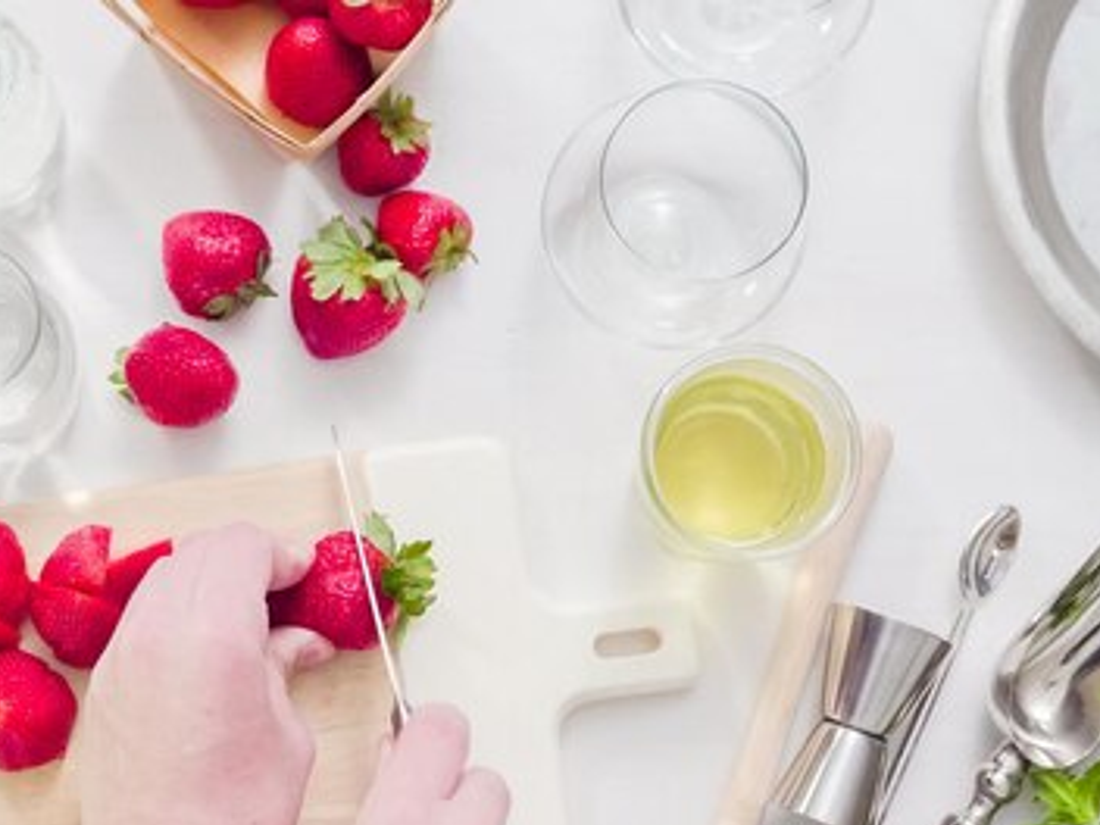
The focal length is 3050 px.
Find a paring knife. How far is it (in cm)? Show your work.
Pixel: (370, 585)
Endpoints: (332, 426), (401, 729)
Apparent size = sqrt((401 - 332)**2 + (729 - 426)**2) = 311 px
True size ~ 10.2 cm
Depth = focal length * true size / apparent size = 3050 * 10.2 / 311 = 100.0 cm
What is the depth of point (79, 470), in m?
1.04
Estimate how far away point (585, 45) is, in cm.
104.5
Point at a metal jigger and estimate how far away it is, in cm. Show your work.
Pixel: (860, 717)
Endpoints: (820, 823), (895, 620)
Apparent size = sqrt((895 - 820)**2 + (823 - 620)**2) = 216 px
True size ~ 7.2 cm
Depth = focal length * true size / apparent size = 3050 * 7.2 / 216 = 101.7 cm
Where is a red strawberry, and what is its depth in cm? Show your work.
Pixel: (348, 589)
Endpoints: (273, 620), (432, 564)
Apparent size = sqrt((432 - 273)**2 + (620 - 564)**2) = 169 px
True size ~ 5.5 cm
Depth = focal length * true size / apparent size = 3050 * 5.5 / 169 = 99.3 cm
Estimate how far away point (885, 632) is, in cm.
101.4
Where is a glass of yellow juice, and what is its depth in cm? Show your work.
Pixel: (748, 454)
Endpoints: (657, 523), (839, 389)
Apparent size = sqrt((839 - 657)**2 + (523 - 389)**2) = 226 px
True size ~ 7.5 cm
Depth = focal length * true size / apparent size = 3050 * 7.5 / 226 = 101.2 cm
